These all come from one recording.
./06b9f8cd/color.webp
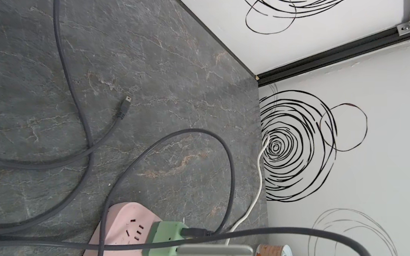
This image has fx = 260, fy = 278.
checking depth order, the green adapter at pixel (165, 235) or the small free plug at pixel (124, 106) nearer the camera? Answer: The green adapter
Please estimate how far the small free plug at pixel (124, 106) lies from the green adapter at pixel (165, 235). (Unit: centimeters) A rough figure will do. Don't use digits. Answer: Sixteen centimetres
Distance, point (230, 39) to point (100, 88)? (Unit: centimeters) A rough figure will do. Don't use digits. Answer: Forty-three centimetres
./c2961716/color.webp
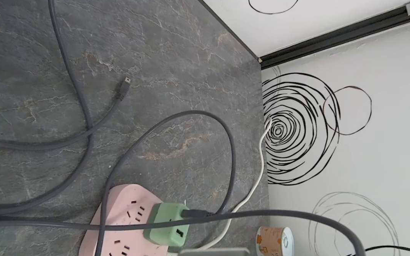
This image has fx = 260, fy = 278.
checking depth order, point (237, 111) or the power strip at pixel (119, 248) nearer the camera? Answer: The power strip at pixel (119, 248)
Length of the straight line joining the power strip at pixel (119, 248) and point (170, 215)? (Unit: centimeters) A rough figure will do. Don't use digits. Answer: Six centimetres
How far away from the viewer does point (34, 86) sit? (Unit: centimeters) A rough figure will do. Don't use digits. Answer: Twenty-six centimetres
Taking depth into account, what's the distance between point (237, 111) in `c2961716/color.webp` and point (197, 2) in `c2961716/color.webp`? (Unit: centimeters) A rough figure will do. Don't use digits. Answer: Twenty-four centimetres
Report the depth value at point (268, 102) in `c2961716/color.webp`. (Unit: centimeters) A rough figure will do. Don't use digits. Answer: Eighty centimetres
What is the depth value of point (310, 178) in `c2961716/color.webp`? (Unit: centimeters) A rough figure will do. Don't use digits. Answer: Sixty-eight centimetres
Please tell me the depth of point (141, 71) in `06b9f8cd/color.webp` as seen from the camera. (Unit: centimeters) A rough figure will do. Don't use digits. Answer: Thirty-nine centimetres
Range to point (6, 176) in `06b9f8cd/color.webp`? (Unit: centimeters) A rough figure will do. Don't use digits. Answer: Twenty-three centimetres
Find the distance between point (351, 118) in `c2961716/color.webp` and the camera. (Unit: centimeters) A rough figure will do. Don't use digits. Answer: Sixty-five centimetres
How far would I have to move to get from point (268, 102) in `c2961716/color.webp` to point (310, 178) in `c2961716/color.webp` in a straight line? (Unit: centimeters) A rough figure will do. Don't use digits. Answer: Twenty-five centimetres
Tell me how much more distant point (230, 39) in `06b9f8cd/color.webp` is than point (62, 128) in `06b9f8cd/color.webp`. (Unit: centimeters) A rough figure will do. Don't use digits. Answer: Thirty-nine centimetres
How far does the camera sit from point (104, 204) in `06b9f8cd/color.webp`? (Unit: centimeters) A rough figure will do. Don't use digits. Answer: Thirty centimetres
